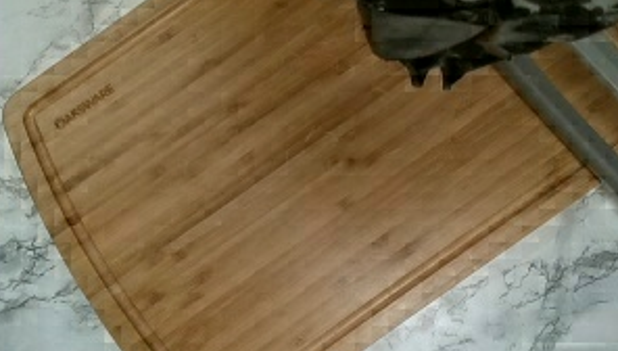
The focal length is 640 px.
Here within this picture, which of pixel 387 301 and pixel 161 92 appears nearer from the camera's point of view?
pixel 387 301

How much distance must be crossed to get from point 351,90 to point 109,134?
0.176 meters

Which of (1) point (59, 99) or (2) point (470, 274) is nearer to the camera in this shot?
(2) point (470, 274)

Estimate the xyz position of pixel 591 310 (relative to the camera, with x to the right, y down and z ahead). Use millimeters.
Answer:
(192, 91, 433)

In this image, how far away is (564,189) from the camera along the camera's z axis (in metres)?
0.429

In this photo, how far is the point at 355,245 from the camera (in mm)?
439

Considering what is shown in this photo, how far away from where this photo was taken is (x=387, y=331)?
1.419ft

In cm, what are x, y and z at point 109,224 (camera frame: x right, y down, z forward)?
(-14.0, 3.5, 45.7)

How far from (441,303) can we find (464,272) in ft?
0.105

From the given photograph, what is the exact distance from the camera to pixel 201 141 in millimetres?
458

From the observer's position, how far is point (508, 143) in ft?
1.436

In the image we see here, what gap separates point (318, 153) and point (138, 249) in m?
0.142

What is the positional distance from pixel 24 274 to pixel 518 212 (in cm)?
34.8

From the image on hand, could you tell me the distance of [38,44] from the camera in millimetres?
488

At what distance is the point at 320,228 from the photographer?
443 millimetres

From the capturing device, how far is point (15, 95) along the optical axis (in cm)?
48.2

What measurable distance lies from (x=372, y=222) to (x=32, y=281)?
24.4 cm

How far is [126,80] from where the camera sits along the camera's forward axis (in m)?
0.471

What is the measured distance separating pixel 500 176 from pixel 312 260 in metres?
0.140

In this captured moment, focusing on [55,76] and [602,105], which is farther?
[55,76]

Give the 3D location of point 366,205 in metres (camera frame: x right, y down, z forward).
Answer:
(0.040, 0.021, 0.442)
